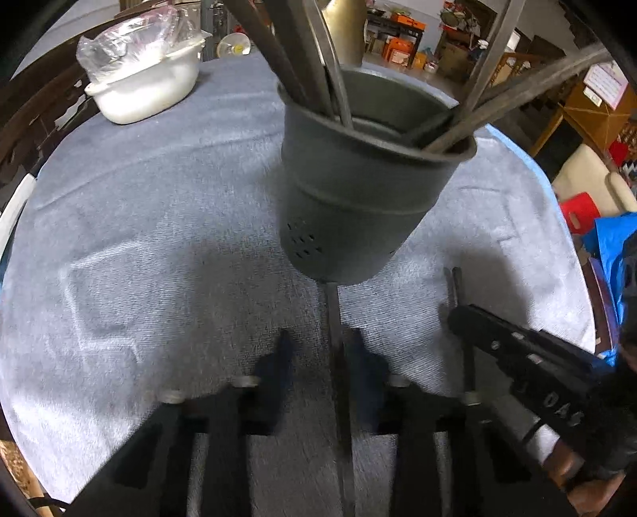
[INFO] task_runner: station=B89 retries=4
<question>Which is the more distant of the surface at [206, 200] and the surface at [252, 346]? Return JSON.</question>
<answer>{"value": "surface at [206, 200]"}</answer>
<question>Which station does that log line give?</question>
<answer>Station B89</answer>
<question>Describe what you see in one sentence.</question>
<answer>Black gripper jaws point towards a dark grey holder full of utensils, above a table covered with a grey cloth.</answer>
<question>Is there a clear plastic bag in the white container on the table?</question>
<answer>Yes, a crumpled clear plastic bag is in the white container.</answer>
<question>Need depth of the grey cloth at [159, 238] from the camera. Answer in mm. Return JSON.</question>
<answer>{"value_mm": 145}</answer>
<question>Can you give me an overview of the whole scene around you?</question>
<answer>A round table covered with a grey cloth fills most of the view, with a dark grey utensil holder near the middle and a white container at the upper left. Black gripper jaws reach in from the bottom, and another black mechanical part is at the right. The room behind is cluttered, with wooden furniture, orange boxes and some red and blue items.</answer>
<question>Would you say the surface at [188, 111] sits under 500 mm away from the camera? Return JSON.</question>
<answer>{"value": true}</answer>
